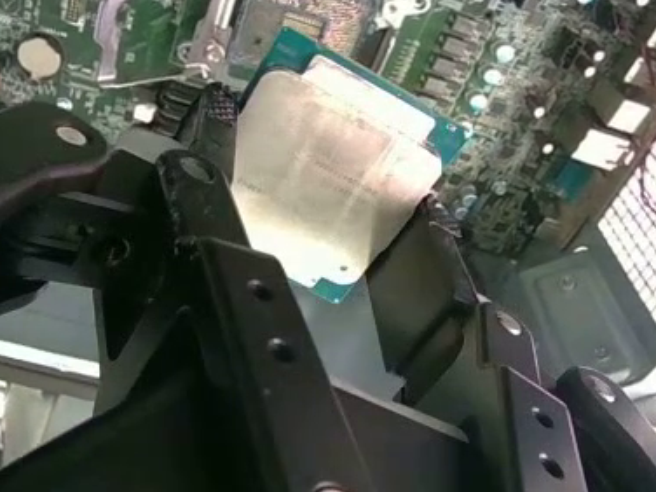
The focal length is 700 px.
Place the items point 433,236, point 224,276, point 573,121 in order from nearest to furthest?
point 224,276 → point 433,236 → point 573,121

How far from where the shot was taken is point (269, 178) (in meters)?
0.143

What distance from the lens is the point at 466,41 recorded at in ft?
1.043

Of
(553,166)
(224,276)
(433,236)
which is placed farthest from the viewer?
(553,166)

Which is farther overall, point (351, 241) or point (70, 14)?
point (70, 14)

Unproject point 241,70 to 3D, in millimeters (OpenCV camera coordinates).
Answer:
(-41, -83, 324)

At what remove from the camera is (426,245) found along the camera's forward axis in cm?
14.1

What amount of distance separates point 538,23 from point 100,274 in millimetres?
273

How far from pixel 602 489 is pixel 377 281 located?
6.1 centimetres

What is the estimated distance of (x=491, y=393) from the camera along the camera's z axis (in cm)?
10.0

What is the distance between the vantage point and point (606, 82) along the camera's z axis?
0.330 m

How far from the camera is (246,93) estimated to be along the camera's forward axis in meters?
0.136

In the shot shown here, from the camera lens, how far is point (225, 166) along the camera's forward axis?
124 mm

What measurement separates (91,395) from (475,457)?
182 millimetres

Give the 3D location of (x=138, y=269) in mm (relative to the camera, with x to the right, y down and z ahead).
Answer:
(-29, 4, 106)

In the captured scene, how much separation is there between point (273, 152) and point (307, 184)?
10 mm

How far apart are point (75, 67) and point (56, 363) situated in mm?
157

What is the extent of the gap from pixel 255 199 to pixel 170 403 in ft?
0.250

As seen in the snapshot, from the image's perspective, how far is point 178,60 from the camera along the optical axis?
0.321 m

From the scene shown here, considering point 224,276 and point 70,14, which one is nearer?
point 224,276

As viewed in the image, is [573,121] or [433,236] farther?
[573,121]

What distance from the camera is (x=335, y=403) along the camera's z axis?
0.075 metres

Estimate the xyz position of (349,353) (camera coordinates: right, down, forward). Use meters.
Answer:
(0.009, 0.046, 0.303)
